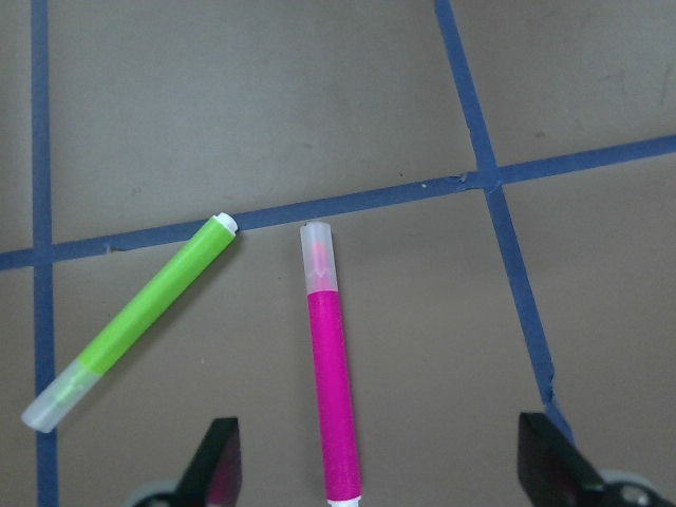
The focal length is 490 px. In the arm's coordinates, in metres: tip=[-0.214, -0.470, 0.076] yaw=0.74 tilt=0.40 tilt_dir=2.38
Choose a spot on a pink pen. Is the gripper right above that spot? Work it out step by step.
Pink pen: pixel (341, 474)
Where the gripper would land: (371, 421)
Gap right in the image ≈ -0.015 m
Gap up in the image ≈ -0.022 m
Image right, in the arm's axes = (cos(yaw), sin(yaw)) = (cos(0.74), sin(0.74)) = (0.738, 0.674)
Image up, in the arm's axes = (-sin(yaw), cos(yaw)) = (-0.674, 0.738)
Move = gap right * image right + gap up * image up = -0.015 * (0.738, 0.674) + (-0.022) * (-0.674, 0.738) = (0.004, -0.026) m
New position = tip + move = (-0.214, -0.470) + (0.004, -0.026) = (-0.210, -0.496) m
Length of the move = sqrt(0.004^2 + (-0.026)^2) = 0.026 m
Lined up (within 0.02 m)? 0.026 >= 0.02, so no
